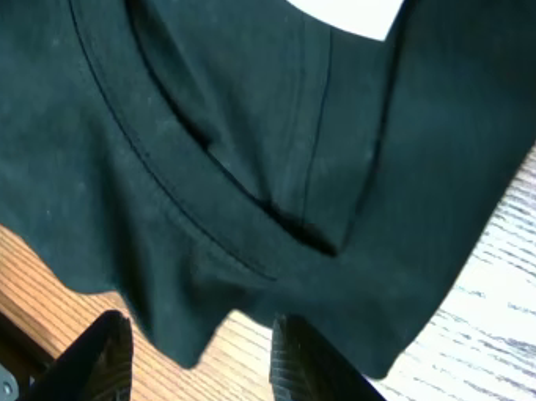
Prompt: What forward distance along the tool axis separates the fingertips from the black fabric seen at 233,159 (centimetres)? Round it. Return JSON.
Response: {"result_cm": 10}

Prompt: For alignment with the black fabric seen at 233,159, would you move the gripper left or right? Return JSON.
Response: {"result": "right"}

